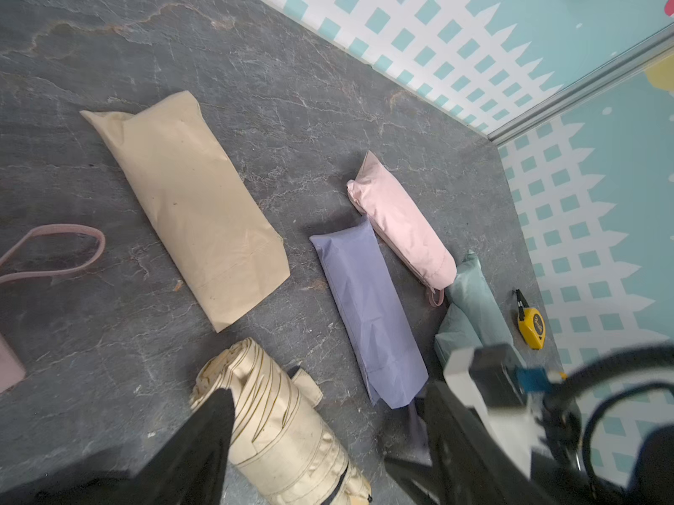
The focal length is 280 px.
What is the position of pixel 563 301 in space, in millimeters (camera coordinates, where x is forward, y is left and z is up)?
(651, -502, -103)

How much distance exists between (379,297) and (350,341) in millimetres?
53

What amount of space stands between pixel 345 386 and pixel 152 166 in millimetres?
239

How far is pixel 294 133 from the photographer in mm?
317

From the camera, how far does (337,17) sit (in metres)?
0.419

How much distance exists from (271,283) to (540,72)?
0.695 meters

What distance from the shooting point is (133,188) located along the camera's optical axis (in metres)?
0.188

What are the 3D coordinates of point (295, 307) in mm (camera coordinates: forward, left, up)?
(264, 39, -48)

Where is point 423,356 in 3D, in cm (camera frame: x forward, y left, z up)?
(35.3, -10.5, -11.8)

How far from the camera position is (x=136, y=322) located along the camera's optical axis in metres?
0.187

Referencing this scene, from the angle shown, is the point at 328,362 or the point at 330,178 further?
the point at 330,178

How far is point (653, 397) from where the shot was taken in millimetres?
541

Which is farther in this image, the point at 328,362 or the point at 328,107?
the point at 328,107

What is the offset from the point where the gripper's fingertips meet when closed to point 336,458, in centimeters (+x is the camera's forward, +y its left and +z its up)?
(10.7, -0.3, -8.8)

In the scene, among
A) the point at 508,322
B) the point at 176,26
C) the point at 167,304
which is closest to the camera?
the point at 167,304

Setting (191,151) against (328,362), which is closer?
(191,151)

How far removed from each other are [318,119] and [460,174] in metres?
0.331

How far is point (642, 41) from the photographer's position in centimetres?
54.9

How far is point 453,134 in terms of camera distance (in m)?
0.585

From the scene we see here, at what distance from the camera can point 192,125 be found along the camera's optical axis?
218mm

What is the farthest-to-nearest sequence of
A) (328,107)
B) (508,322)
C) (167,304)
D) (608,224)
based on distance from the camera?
(608,224), (508,322), (328,107), (167,304)

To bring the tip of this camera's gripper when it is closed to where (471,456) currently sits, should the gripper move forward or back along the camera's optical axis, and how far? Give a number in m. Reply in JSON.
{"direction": "back", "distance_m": 0.029}

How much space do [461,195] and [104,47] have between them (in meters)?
0.525

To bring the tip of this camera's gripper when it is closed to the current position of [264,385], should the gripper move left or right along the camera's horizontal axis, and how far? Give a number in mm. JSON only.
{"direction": "left", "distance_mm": 45}

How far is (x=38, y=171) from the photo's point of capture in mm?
174

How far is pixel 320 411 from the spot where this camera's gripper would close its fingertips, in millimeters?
179

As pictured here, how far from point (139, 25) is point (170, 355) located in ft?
0.870
